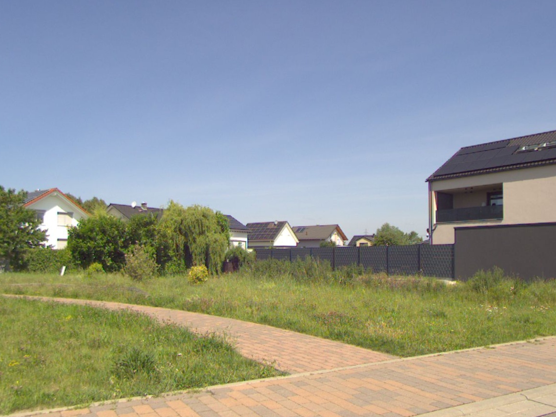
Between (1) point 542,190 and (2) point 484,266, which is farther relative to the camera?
(1) point 542,190

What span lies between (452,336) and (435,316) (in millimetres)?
2197

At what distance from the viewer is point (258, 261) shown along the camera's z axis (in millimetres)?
40849

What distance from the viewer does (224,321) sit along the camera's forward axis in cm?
915

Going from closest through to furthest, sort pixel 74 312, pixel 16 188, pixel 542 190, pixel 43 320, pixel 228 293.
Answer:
pixel 43 320
pixel 74 312
pixel 228 293
pixel 542 190
pixel 16 188

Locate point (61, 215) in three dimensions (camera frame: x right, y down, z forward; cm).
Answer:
(-2363, 69, 5026)

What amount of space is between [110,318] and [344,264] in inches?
1067

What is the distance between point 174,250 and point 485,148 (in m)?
27.0

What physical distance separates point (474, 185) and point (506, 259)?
302 inches

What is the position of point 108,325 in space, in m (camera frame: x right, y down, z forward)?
(-3.07, 2.03, 8.25)

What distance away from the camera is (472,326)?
27.7 feet

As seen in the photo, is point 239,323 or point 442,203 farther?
point 442,203

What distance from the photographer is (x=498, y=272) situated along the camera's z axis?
27.0 m

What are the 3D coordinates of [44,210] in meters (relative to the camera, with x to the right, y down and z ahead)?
(-24.71, 0.23, 48.58)

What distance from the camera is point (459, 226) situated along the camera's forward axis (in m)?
30.0

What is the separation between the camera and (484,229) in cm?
2879

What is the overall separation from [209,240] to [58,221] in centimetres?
1936

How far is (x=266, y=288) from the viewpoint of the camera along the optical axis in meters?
15.3

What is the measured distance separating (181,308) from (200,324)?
2.60 m

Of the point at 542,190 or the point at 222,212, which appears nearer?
the point at 542,190

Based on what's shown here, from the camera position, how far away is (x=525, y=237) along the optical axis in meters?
27.1

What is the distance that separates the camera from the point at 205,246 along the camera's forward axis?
43110 mm

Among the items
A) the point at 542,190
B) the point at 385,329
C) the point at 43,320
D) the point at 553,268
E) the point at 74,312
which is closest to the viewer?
the point at 385,329
